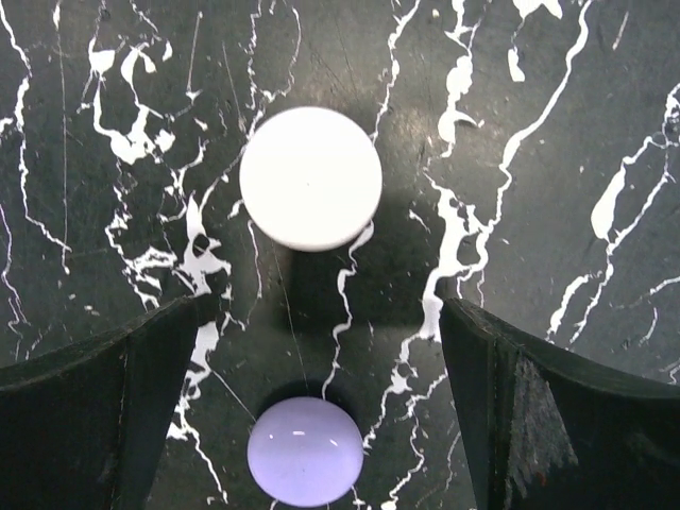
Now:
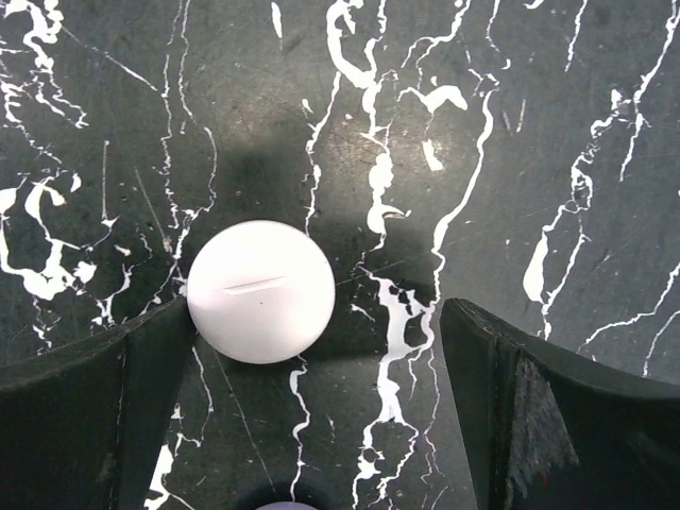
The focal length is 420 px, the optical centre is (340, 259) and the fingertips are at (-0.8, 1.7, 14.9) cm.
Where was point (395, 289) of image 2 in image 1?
[455, 202]
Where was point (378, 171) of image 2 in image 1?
[457, 75]
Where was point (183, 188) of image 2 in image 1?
[264, 69]
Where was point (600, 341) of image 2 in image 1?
[666, 294]
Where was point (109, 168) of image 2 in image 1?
[199, 41]
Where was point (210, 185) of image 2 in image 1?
[290, 69]
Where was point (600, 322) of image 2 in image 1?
[669, 273]
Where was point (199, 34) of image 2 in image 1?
out of view
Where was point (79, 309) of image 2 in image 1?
[154, 177]
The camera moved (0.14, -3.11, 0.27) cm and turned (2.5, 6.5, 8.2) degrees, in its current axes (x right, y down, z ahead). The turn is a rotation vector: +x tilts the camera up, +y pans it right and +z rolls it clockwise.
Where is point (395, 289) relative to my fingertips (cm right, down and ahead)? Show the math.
Match in image 1: (455, 202)
Lens distortion: small
Without the rotation = (455, 202) rotated by (-2.5, -6.5, -8.2) degrees = (397, 210)
Parallax in y = 210 - 289 = -79 px
Pixels from centre = 210 - 259 = -49 px
Depth = (focal length * move down - pixels from centre * move ahead) / parallax = (420 * (-3.11) - (-49) * 0.27) / (-79) = (-1306.2 - (-13.23)) / (-79) = -1292.97 / (-79) = 16.4 cm
Right of the camera = (x - centre x) * depth / focal length = (395 - 340) * 16.4 / 420 = 2.1 cm
Down from the camera = (y - centre y) * depth / focal length = (289 - 259) * 16.4 / 420 = 1.2 cm
Offset = (right, down, depth) - fingertips = (2.1, 1.2, 16.4) - (-0.8, 1.7, 14.9) = (2.9, -0.5, 1.5) cm
Between the fingers? maybe
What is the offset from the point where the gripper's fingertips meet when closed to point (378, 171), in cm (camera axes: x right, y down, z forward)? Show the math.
Match in image 1: (457, 75)
Lens distortion: small
Without the rotation = (457, 75) rotated by (-2.5, -6.5, -8.2) degrees = (381, 89)
Parallax in y = 89 - 171 = -82 px
Pixels from centre = 89 - 259 = -170 px
Depth = (focal length * move down - pixels from centre * move ahead) / parallax = (420 * (-3.11) - (-170) * 0.27) / (-82) = (-1306.2 - (-45.9)) / (-82) = -1260.3 / (-82) = 15.4 cm
Right of the camera = (x - centre x) * depth / focal length = (378 - 340) * 15.4 / 420 = 1.4 cm
Down from the camera = (y - centre y) * depth / focal length = (171 - 259) * 15.4 / 420 = -3.2 cm
Offset = (right, down, depth) - fingertips = (1.4, -3.2, 15.4) - (-0.8, 1.7, 14.9) = (2.2, -4.9, 0.5) cm
Between the fingers? no
